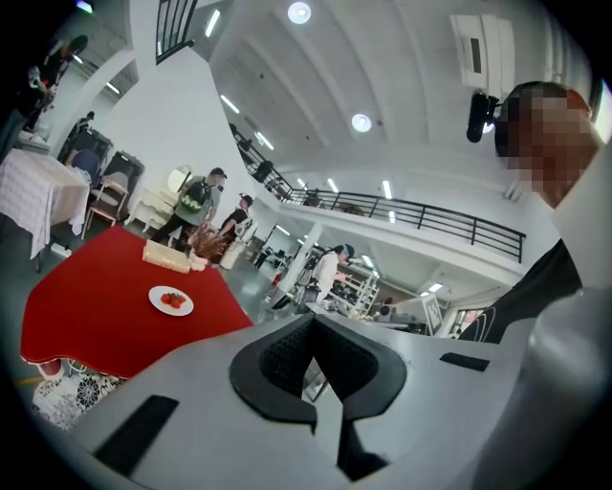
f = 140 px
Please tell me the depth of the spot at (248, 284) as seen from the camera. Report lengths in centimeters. 320.5 cm
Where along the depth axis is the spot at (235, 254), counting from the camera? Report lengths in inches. 129.5 in
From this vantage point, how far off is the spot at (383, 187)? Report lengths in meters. 5.605 m
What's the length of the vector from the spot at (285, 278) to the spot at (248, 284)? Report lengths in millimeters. 1217 mm
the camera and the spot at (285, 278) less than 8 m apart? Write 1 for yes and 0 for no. 1
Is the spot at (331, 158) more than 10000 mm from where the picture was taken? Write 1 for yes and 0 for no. 0
